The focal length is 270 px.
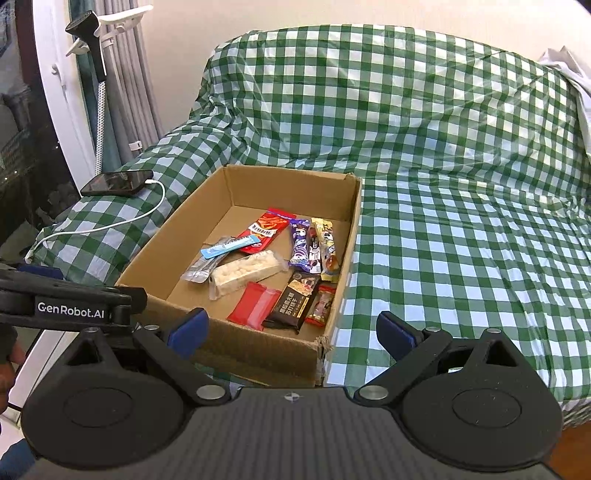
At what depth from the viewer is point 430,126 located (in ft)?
2.090

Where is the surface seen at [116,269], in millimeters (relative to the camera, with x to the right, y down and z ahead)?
(-279, 36, 371)

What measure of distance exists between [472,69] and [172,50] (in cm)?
106.0

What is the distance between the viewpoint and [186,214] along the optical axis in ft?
1.478

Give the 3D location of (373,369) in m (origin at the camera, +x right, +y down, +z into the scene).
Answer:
(0.109, 0.166, 0.337)

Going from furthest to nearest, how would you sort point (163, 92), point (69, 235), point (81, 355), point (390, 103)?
point (163, 92) > point (390, 103) > point (69, 235) > point (81, 355)

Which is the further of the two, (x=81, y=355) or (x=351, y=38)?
(x=351, y=38)

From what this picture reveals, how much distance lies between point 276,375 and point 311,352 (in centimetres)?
8.9

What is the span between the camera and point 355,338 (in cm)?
37.8

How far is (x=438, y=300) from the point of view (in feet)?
1.351

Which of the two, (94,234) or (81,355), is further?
(94,234)

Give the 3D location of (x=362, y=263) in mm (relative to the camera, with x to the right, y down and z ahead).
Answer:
(128, 31, 495)

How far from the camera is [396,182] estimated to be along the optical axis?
69.5 centimetres

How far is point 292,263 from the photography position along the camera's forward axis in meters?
0.441

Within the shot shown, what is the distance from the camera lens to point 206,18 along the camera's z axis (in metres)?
0.708

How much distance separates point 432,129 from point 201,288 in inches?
27.17

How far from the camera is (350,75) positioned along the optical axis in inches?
25.03

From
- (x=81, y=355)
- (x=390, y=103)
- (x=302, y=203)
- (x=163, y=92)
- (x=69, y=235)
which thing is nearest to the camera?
(x=81, y=355)

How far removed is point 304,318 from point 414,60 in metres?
0.706

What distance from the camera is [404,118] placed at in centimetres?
64.7

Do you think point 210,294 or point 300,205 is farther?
point 300,205

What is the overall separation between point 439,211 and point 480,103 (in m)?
0.361

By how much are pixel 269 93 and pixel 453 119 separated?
526mm
